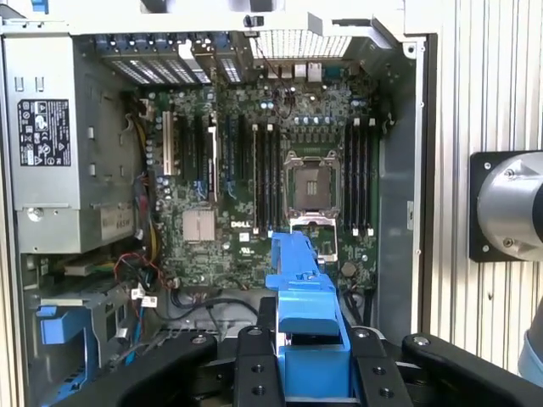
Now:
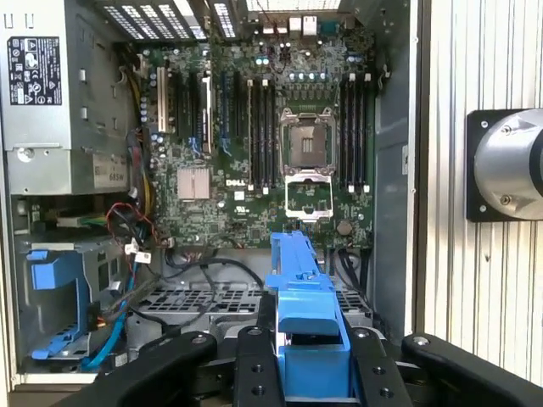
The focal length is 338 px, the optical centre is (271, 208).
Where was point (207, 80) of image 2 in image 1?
[213, 129]
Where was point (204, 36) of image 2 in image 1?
[209, 80]
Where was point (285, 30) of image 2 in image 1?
[290, 75]
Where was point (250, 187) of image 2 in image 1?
[255, 230]
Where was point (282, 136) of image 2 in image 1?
[286, 178]
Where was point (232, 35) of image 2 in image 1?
[237, 79]
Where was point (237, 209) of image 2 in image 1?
[242, 250]
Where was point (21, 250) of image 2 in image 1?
[30, 305]
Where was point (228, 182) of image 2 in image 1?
[233, 224]
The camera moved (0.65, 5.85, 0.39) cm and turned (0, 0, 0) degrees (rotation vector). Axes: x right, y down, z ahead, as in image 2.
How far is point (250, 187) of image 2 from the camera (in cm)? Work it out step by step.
In image 1: (255, 230)
Lens distortion: small
Corrected for the turn = (255, 230) rotated by (0, 0, 0) degrees = (255, 230)
Disparity in y = 230 - 187 = 43 px
Pixels from centre = 230 - 208 = 22 px
Depth = (focal length * move down - pixels from centre * move ahead) / disparity = (338 * 5.85 - 22 * 0.39) / 43 = (1977.3 - 8.58) / 43 = 1968.72 / 43 = 45.8 cm
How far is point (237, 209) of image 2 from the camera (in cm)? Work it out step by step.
In image 1: (242, 250)
Lens distortion: small
Corrected for the turn = (242, 250) rotated by (0, 0, 0) degrees = (242, 250)
Disparity in y = 250 - 209 = 41 px
Pixels from centre = 250 - 208 = 42 px
Depth = (focal length * move down - pixels from centre * move ahead) / disparity = (338 * 5.85 - 42 * 0.39) / 41 = (1977.3 - 16.38) / 41 = 1960.92 / 41 = 47.8 cm
